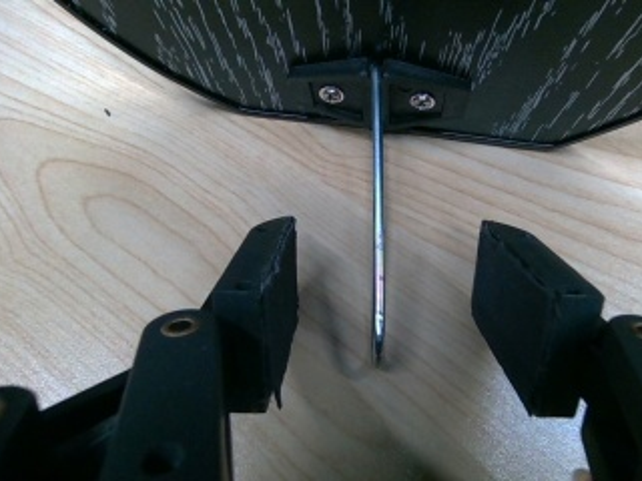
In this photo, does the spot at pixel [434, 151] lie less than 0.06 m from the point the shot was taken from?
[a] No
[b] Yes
[a]
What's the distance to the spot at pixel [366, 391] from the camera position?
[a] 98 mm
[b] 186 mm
[a]
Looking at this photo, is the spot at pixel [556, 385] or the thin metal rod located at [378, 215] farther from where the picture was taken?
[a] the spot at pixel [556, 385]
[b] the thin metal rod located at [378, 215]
[b]
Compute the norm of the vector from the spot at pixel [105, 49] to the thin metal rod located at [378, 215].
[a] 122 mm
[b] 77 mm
[a]
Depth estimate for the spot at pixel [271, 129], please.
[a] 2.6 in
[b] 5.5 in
[b]
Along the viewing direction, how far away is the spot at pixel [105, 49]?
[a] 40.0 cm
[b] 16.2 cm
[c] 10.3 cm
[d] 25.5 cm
[b]
